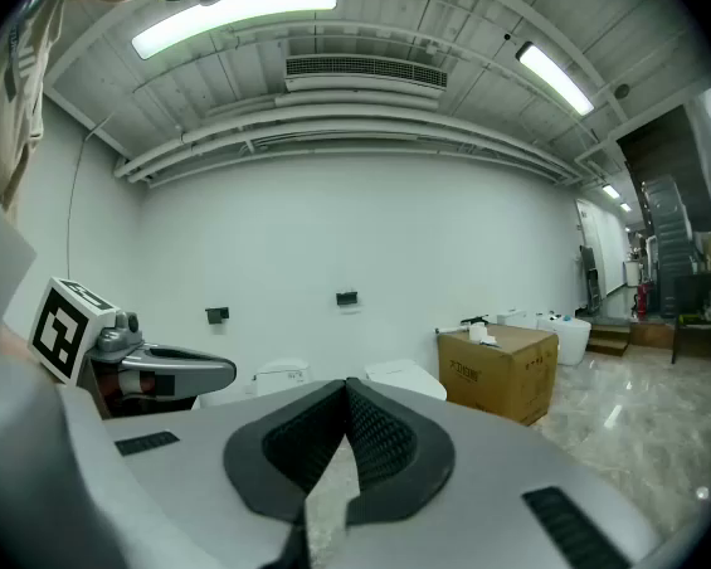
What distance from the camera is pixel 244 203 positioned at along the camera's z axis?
4.999 ft

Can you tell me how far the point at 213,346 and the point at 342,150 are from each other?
2171mm

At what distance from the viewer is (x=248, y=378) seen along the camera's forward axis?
1429 millimetres

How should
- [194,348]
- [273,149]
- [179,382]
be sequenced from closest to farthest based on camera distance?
[179,382]
[194,348]
[273,149]

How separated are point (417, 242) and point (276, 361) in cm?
156.9

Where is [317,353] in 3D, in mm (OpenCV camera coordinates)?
(-317, 581, 1533)

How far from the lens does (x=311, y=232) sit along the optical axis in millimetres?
1592

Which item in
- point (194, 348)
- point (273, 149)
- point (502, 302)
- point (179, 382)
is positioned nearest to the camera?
point (179, 382)

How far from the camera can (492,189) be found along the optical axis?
1938 millimetres

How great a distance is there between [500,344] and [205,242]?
2510 millimetres

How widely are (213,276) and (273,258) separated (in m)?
0.590

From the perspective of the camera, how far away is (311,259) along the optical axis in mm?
1578

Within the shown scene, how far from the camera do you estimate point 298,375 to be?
3.961ft

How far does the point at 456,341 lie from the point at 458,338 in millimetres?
36

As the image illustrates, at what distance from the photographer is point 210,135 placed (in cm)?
113.9

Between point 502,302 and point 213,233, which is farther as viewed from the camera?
point 502,302

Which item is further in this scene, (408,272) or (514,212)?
(514,212)

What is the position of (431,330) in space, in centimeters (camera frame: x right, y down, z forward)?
(70.6, 42.6, 169.0)

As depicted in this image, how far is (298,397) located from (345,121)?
1.938 metres

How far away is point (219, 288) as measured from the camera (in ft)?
4.753

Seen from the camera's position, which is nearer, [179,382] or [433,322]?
[179,382]

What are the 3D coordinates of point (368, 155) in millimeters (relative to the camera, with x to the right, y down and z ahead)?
(136, -1309, 1722)

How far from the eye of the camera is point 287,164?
1601 millimetres
